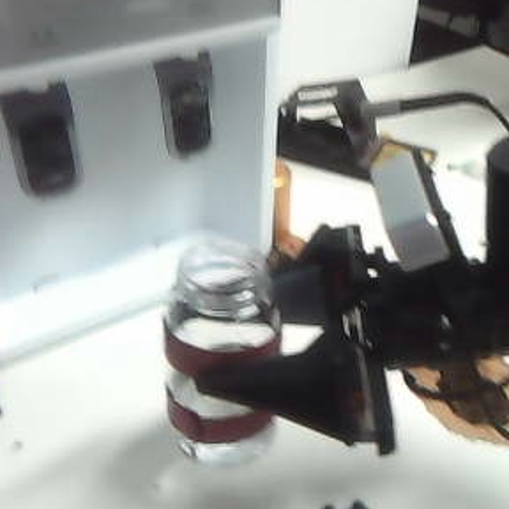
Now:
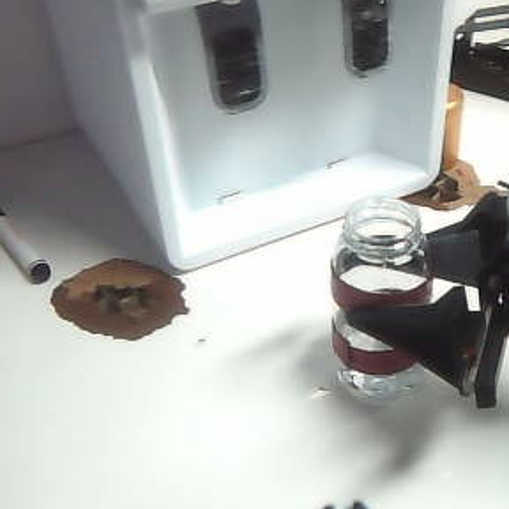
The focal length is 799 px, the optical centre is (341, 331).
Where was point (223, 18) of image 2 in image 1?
[29, 106]
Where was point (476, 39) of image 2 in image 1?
[300, 115]
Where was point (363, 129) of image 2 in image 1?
[189, 209]
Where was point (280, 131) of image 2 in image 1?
[99, 214]
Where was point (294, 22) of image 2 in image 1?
[108, 105]
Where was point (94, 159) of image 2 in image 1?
out of view
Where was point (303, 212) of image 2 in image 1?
[129, 297]
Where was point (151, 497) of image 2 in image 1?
out of view
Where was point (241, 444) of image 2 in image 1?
out of view
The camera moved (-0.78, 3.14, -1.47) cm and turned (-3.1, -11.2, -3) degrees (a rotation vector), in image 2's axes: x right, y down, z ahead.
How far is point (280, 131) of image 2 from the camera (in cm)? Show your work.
Match in image 1: (99, 214)
Lens distortion: small
Corrected for the turn = (99, 214) rotated by (3.1, 11.2, 3) degrees = (268, 166)
Parallax in y = 166 - 131 = 35 px
Pixels from centre = 166 - 331 = -165 px
Depth = (focal length * move down - pixels from centre * move ahead) / parallax = (799 * 3.14 - (-165) * (-1.47)) / 35 = (2508.86 - 242.55) / 35 = 2266.31 / 35 = 64.8 cm
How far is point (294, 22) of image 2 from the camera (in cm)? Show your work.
Match in image 1: (108, 105)
Lens distortion: small
Corrected for the turn = (108, 105) rotated by (3.1, 11.2, 3) degrees = (281, 59)
Parallax in y = 59 - 22 = 37 px
Pixels from centre = 59 - 331 = -272 px
Depth = (focal length * move down - pixels from centre * move ahead) / parallax = (799 * 3.14 - (-272) * (-1.47)) / 37 = (2508.86 - 399.84) / 37 = 2109.02 / 37 = 57.0 cm
